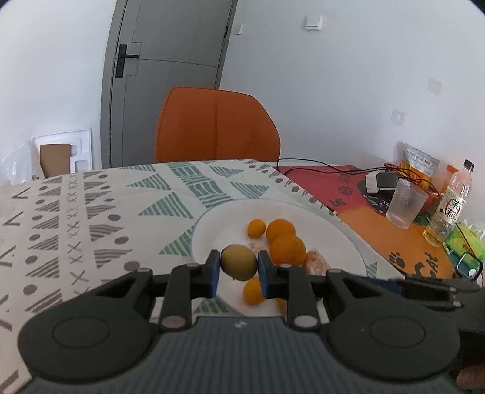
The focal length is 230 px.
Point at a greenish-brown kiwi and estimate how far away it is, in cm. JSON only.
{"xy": [239, 261], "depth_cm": 13.2}
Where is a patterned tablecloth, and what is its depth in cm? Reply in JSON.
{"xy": [91, 212], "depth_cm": 27.2}
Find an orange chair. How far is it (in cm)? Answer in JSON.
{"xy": [217, 124], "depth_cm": 77.0}
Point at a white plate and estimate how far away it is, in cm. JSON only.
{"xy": [330, 227], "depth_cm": 29.8}
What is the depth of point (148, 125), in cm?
146.7
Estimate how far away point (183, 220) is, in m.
0.31
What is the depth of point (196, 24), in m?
1.23
